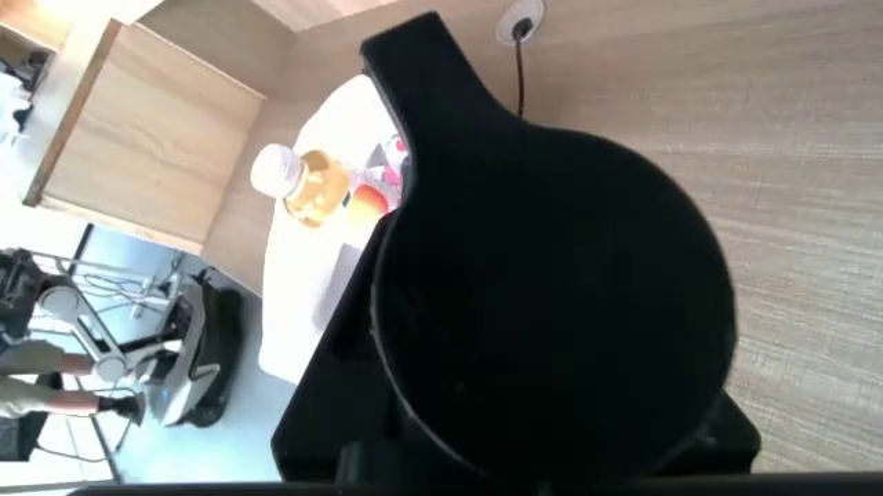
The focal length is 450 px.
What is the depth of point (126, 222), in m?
0.773
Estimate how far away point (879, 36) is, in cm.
29.2
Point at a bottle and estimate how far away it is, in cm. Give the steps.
Location: (305, 179)
Endpoints: (261, 153), (340, 206)
Apparent span = sqrt((340 - 261)^2 + (206 - 153)^2) = 95 px
Real span: about 7.5 cm
Distance = focal length * real span / apparent span = 450 * 7.5 / 95 = 35.5 cm
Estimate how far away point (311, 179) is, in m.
0.370
